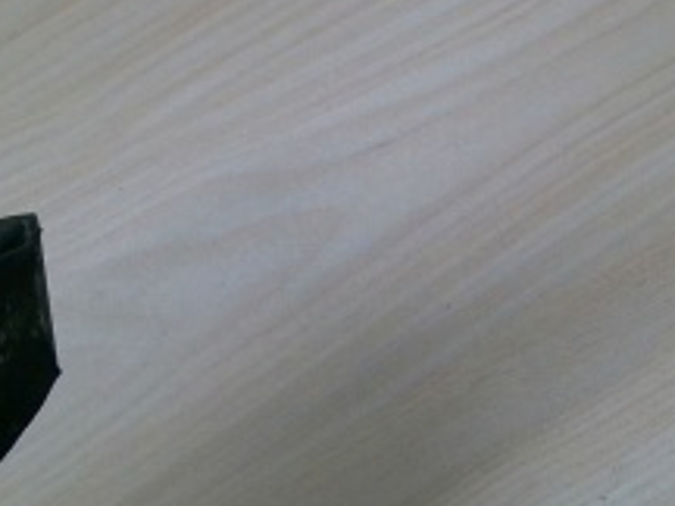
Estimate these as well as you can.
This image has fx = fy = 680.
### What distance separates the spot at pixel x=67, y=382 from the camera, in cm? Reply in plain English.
18.4 centimeters.

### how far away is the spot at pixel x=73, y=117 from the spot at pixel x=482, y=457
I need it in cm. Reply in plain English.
Straight line: 15.5 centimeters.

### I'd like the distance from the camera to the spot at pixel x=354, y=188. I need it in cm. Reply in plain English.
Estimated at 19.9 centimeters.

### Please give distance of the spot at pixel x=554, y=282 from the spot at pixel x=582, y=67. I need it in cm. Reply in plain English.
I'd say 7.1 centimeters.

